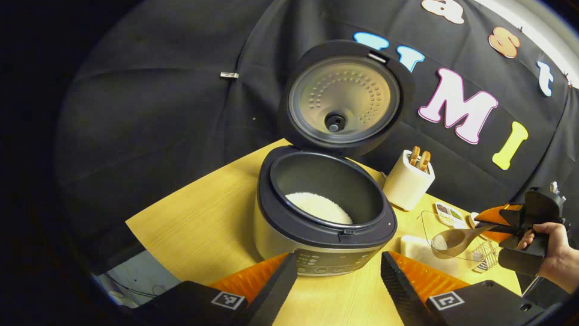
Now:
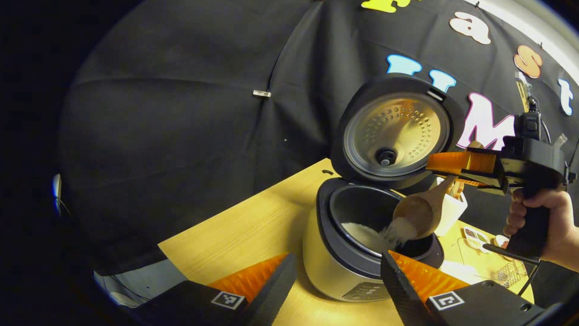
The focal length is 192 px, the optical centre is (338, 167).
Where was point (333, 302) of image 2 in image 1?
hidden
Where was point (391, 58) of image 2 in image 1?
[358, 36]
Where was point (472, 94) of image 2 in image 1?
[442, 70]
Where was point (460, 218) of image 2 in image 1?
[429, 191]
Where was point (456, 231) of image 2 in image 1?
[426, 206]
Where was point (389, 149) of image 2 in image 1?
[337, 114]
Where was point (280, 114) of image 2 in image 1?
[248, 94]
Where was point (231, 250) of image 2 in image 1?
[189, 221]
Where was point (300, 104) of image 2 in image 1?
[266, 84]
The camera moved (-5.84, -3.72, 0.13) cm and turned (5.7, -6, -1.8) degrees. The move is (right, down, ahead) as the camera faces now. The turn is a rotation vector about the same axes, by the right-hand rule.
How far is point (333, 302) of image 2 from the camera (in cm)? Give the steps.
In image 1: hidden, so can't triangulate
Depth ≈ 25.2 cm
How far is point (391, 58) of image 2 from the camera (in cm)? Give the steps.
In image 1: (358, 36)
Lens distortion: too large to triangulate
Depth ≈ 72.9 cm
